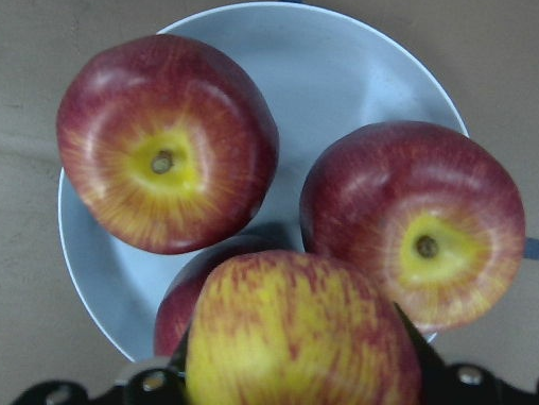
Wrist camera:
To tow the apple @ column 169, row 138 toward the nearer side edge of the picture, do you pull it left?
Yes

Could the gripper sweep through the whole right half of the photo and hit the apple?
No

